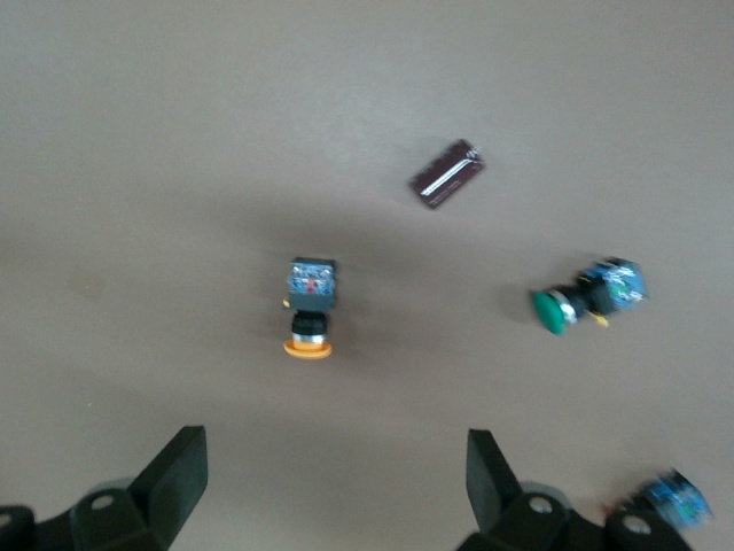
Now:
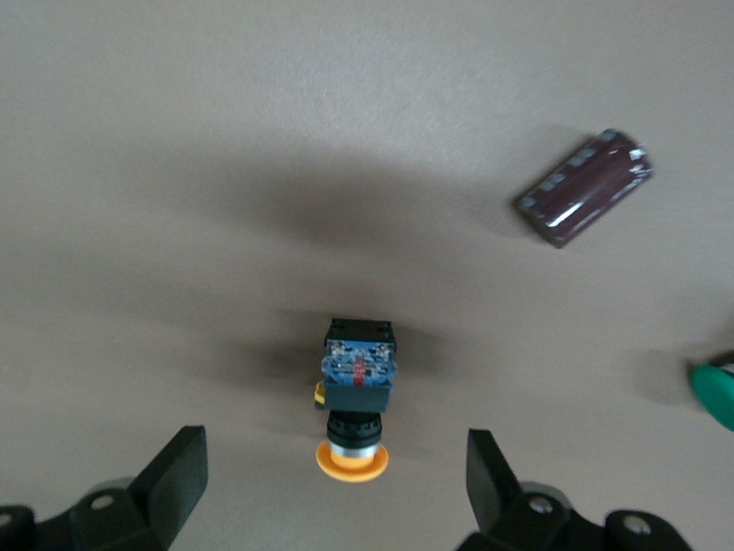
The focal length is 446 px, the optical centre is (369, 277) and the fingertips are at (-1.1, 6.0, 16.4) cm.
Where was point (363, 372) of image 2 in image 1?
[313, 284]
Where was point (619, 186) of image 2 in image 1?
[470, 173]
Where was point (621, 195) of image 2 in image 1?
[471, 179]
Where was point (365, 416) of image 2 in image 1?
[315, 314]
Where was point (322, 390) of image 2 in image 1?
[288, 298]
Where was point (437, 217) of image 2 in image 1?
[363, 192]
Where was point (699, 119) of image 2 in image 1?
[518, 133]
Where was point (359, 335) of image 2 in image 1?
[311, 262]
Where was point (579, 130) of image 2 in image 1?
[447, 138]
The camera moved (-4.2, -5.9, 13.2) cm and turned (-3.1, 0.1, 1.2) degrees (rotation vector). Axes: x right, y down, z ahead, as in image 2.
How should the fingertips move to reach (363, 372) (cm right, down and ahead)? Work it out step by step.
Match in image 1: (313, 284)
Lens distortion: small
With the camera's turn undone = (313, 284) rotated by (3.1, -0.1, -1.2) degrees = (312, 261)
Parallax in y = 261 - 372 = -111 px
Pixels from centre = 261 - 277 = -16 px
Depth = (focal length * move down - pixels from centre * move ahead) / parallax = (446 * (-5.9) - (-16) * 13.2) / (-111) = (-2631.4 - (-211.2)) / (-111) = -2420.2 / (-111) = 21.8 cm
Right of the camera = (x - centre x) * depth / focal length = (363 - 369) * 21.8 / 446 = -0.3 cm
Down from the camera = (y - centre y) * depth / focal length = (372 - 277) * 21.8 / 446 = 4.6 cm
From the fingertips = (right, down, depth) - fingertips = (-0.3, 4.6, 21.8) - (-1.1, 6.0, 16.4) = (0.8, -1.4, 5.4) cm
Between the fingers? no
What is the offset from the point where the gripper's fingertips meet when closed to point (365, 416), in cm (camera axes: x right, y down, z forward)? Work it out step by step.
Match in image 1: (315, 314)
Lens distortion: small
With the camera's turn undone = (315, 314) rotated by (3.1, -0.1, -1.2) degrees = (315, 291)
Parallax in y = 291 - 416 = -125 px
Pixels from centre = 291 - 277 = 14 px
Depth = (focal length * move down - pixels from centre * move ahead) / parallax = (446 * (-5.9) - 14 * 13.2) / (-125) = (-2631.4 - 184.8) / (-125) = -2816.2 / (-125) = 22.5 cm
Right of the camera = (x - centre x) * depth / focal length = (365 - 369) * 22.5 / 446 = -0.2 cm
Down from the camera = (y - centre y) * depth / focal length = (416 - 277) * 22.5 / 446 = 7.0 cm
From the fingertips = (right, down, depth) - fingertips = (-0.2, 7.0, 22.5) - (-1.1, 6.0, 16.4) = (0.9, 1.0, 6.1) cm
Between the fingers? no
